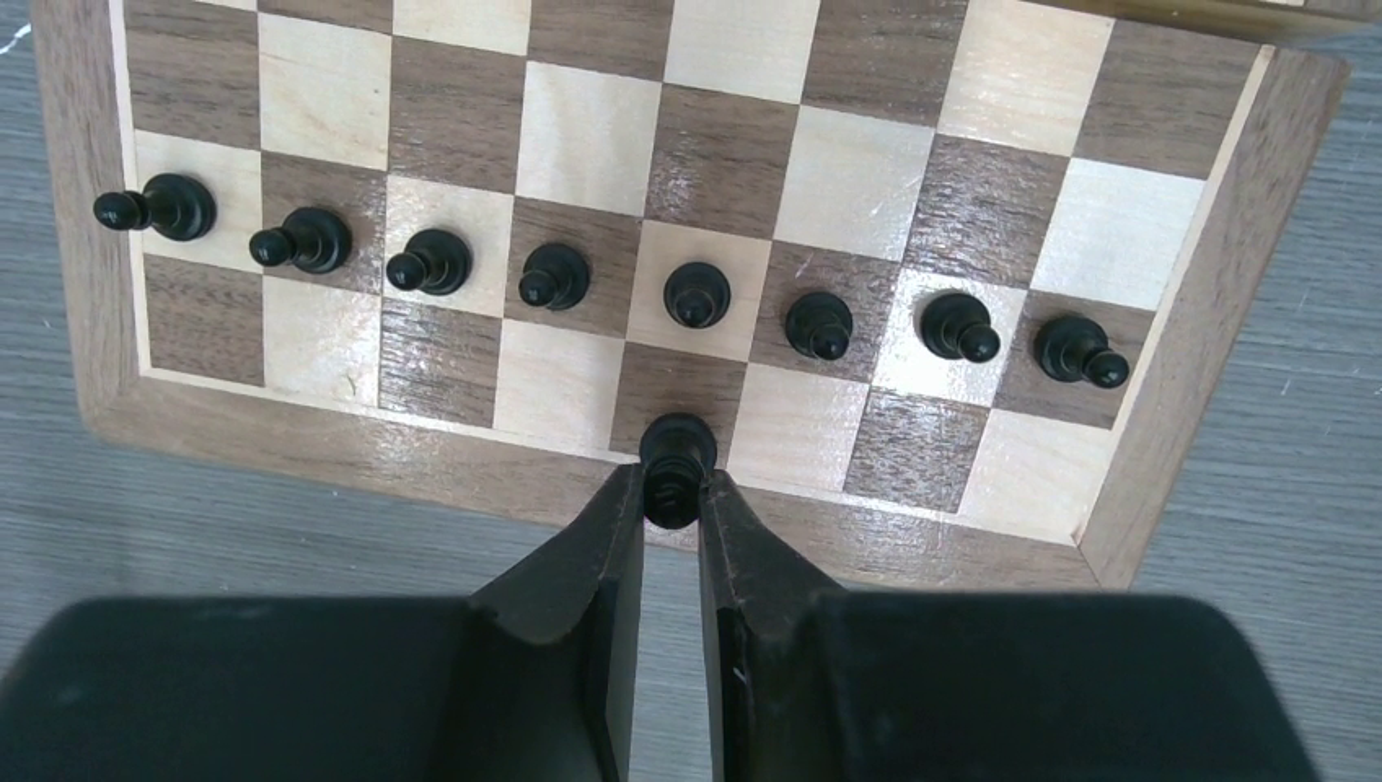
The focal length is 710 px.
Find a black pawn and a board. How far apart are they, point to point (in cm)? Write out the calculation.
Black pawn: pixel (175, 204), depth ≈ 16.0 cm
Board: pixel (1034, 155), depth ≈ 15.5 cm
Gap across the image ≈ 19.5 cm
Depth gap = 16.0 − 15.5 = 0.5 cm
Distance = √(gap across the image² + depth gap²) = √(19.5² + 0.5²) = 19.5 cm
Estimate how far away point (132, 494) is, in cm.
22.4
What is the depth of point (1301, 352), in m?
0.189
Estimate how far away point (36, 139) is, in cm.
19.3
